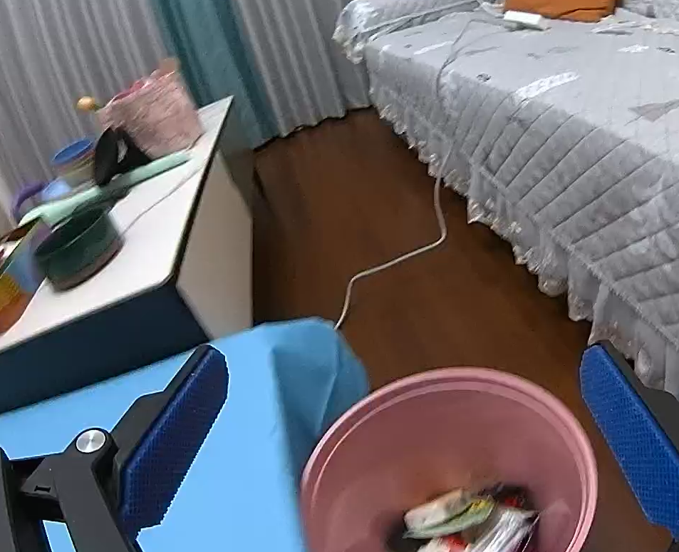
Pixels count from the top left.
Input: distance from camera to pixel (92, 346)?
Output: Somewhere near 0.486 m.
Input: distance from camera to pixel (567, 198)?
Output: Somewhere near 0.544 m.
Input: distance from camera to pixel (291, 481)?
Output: Somewhere near 0.338 m.
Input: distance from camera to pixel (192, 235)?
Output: Somewhere near 0.586 m.
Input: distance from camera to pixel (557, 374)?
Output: Somewhere near 0.662 m.
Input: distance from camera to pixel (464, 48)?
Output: Somewhere near 0.929 m.
